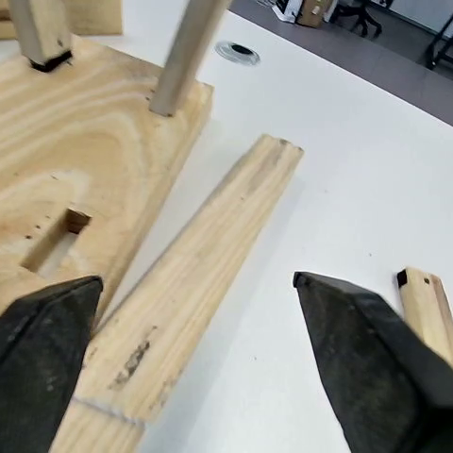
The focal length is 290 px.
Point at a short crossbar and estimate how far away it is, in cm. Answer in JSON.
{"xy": [427, 312], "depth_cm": 17.4}
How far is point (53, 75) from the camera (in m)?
0.20
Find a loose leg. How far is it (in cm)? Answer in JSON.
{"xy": [193, 274], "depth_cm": 14.4}
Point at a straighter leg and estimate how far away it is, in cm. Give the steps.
Location: (188, 48)
Opposite edges: (170, 46), (202, 61)
Apparent size = sqrt((202 - 170)^2 + (61 - 46)^2) = 35 px
Real size: about 2.0 cm
Distance from the camera = focal length * real size / apparent size = 290 * 2.0 / 35 = 16.6 cm
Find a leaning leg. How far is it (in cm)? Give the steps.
Location: (44, 28)
Opposite edges: (17, 39), (68, 25)
Apparent size = sqrt((68 - 17)^2 + (39 - 25)^2) = 53 px
Real size: about 3.5 cm
Distance from the camera = focal length * real size / apparent size = 290 * 3.5 / 53 = 19.2 cm
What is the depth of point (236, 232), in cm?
16.5
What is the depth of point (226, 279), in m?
0.15
